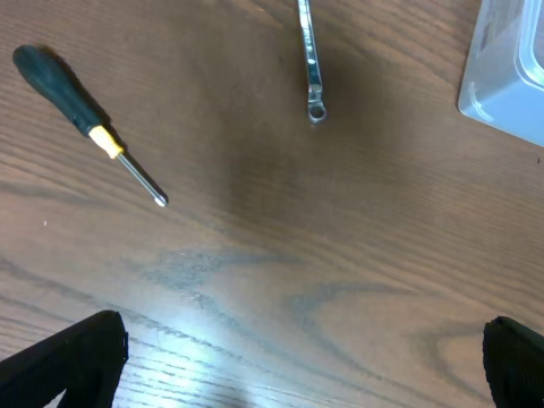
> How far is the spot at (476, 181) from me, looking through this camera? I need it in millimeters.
Looks like 308mm.
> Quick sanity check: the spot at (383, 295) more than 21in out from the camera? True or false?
false
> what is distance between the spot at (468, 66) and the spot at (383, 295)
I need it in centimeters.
About 21.3cm.
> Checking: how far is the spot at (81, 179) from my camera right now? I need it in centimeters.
Roughly 28.4cm.
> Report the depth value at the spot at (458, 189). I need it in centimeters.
I'd say 30.6cm.
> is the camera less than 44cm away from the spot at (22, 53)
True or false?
true
